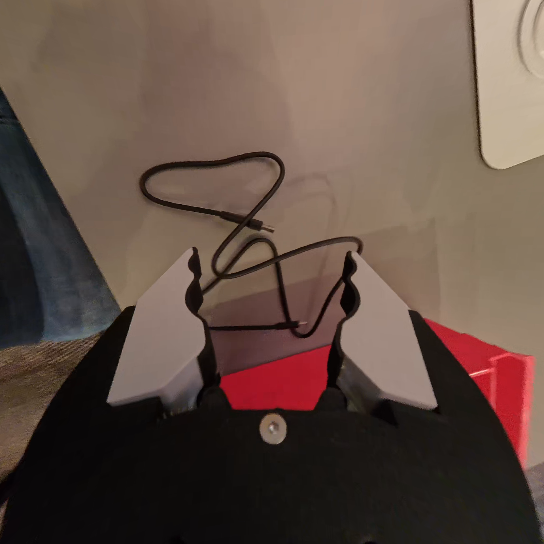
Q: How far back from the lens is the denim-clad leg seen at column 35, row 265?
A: 245mm
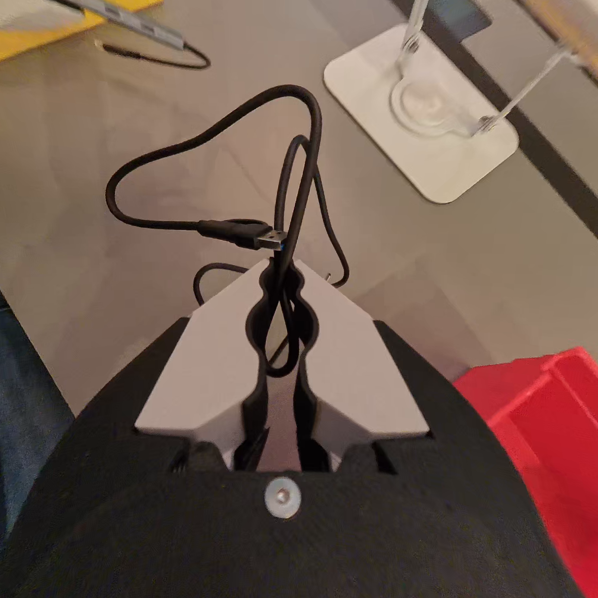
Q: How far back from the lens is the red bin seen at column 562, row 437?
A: 274mm
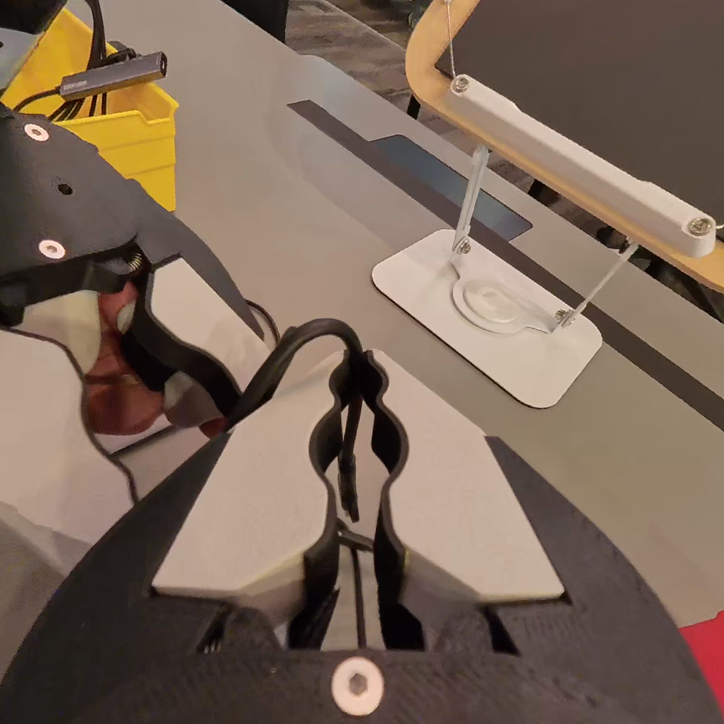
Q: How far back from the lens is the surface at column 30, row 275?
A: 115mm
